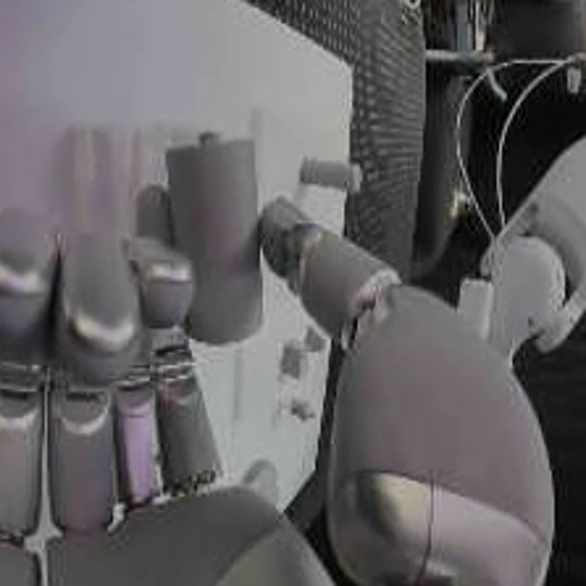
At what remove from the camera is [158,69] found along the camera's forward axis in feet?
0.448

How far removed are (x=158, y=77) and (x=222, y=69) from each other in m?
0.042

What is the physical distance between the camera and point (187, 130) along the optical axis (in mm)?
157

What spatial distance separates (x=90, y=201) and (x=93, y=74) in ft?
0.133

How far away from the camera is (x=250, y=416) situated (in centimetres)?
26.0

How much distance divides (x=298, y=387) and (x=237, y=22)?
9.45 inches

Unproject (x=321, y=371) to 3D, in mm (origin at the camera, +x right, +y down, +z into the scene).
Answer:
(30, 64, 363)

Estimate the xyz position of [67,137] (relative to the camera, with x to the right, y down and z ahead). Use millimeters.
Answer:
(-82, -47, 108)

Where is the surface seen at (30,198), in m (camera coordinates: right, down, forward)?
(-0.092, -0.027, 0.101)

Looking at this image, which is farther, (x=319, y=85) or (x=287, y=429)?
(x=287, y=429)

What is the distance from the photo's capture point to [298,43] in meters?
0.223

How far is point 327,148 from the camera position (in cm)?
28.2

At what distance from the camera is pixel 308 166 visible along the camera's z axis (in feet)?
0.782

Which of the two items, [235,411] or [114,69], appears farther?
[235,411]

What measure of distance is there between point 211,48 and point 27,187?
10.7 cm

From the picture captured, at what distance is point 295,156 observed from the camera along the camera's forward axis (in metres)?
0.242

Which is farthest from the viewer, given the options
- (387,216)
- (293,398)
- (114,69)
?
(387,216)

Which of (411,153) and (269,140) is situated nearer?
(269,140)

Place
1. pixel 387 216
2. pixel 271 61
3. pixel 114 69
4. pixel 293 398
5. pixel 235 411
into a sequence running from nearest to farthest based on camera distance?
pixel 114 69 → pixel 271 61 → pixel 235 411 → pixel 293 398 → pixel 387 216

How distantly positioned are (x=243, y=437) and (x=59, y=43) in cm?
23.2

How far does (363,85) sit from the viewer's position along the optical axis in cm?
33.5

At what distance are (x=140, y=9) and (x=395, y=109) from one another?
37.8 cm

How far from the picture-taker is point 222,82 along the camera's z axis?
0.170 m
